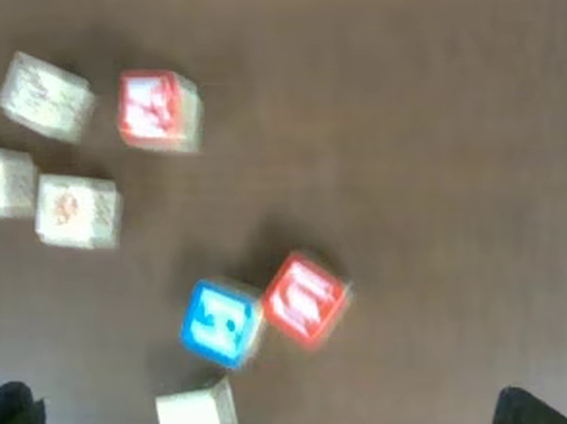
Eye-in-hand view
What does the red-A cube located at <307, 297> measure across? A rough figure will do. Use a full sentence. -> Edge to edge, the red-A cube located at <307, 297> spans 3 centimeters.
